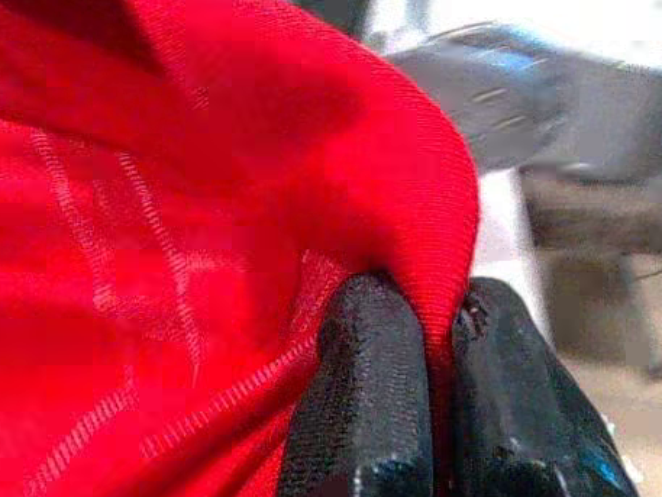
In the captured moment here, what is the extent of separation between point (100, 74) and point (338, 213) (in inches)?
2.27

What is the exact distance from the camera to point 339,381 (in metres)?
0.07

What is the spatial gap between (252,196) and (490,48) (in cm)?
7.5

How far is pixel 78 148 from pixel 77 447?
0.204 ft

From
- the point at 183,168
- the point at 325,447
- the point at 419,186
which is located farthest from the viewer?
the point at 183,168

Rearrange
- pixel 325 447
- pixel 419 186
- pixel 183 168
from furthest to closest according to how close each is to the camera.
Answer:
pixel 183 168
pixel 419 186
pixel 325 447

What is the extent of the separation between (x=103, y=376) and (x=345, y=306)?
0.213 ft

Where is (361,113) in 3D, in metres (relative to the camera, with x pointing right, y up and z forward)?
(0.005, 0.020, 0.088)

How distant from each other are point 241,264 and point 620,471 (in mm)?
82

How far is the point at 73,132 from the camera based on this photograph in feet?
0.42

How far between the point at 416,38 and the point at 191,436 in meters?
0.11

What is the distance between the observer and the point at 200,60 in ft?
0.31

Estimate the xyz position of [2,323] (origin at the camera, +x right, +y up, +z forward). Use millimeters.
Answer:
(-65, -15, 121)

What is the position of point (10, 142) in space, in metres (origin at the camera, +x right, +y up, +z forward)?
(-0.068, 0.022, 0.131)

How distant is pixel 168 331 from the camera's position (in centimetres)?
12.4

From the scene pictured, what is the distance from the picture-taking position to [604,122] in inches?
6.31

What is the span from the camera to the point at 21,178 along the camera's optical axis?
0.424 ft

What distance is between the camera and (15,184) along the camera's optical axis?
12.9 centimetres

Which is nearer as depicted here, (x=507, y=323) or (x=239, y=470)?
(x=507, y=323)

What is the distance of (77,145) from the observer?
13.0cm

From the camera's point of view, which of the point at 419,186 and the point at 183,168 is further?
the point at 183,168

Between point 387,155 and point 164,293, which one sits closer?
point 387,155

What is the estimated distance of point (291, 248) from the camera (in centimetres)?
11.3
